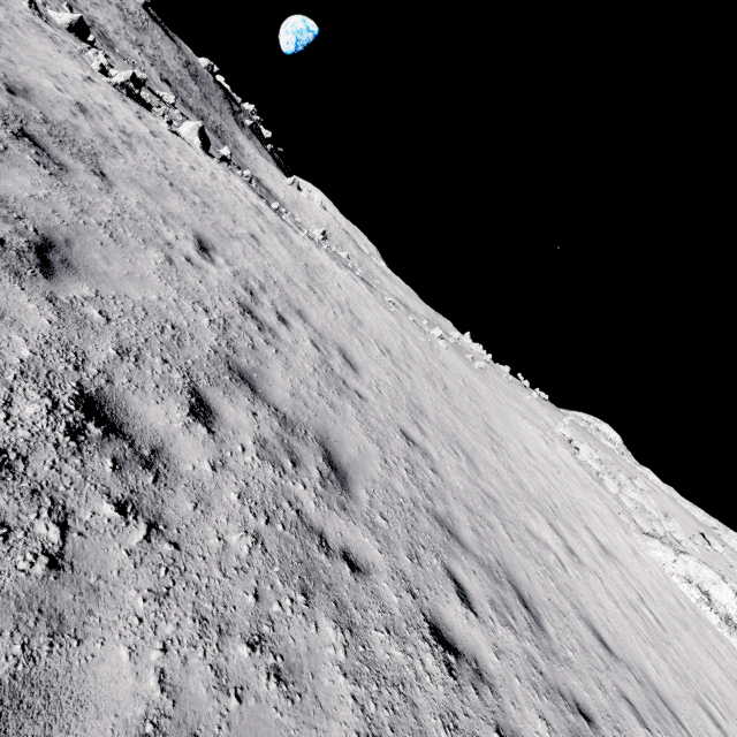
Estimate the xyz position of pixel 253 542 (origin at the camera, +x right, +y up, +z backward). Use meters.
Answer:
(-0.99, -1.51, -3.19)

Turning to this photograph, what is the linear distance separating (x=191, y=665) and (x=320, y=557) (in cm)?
156

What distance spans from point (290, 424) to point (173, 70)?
94498 mm

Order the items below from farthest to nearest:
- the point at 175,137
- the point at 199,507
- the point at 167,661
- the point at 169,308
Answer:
the point at 175,137 → the point at 169,308 → the point at 199,507 → the point at 167,661

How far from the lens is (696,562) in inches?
563

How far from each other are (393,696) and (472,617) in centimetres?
207

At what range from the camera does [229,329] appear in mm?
5824

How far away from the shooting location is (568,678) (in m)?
5.34

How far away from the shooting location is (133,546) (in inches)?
96.7

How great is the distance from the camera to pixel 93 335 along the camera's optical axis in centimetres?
362

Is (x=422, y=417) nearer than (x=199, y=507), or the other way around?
(x=199, y=507)

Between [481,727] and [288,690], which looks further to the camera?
[481,727]

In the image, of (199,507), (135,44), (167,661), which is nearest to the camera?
(167,661)

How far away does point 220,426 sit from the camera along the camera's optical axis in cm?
399

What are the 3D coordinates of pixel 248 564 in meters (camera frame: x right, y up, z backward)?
(-0.98, -1.59, -2.99)

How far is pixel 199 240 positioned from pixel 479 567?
8.31m

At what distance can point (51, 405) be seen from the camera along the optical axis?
2.76 m

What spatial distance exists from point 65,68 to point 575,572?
66.9 feet

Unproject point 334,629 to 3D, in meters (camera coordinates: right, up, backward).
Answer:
(-0.29, -2.23, -3.15)

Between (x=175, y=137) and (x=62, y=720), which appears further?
(x=175, y=137)

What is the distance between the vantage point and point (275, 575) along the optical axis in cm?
311

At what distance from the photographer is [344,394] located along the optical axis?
7242mm

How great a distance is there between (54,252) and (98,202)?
2.36 m
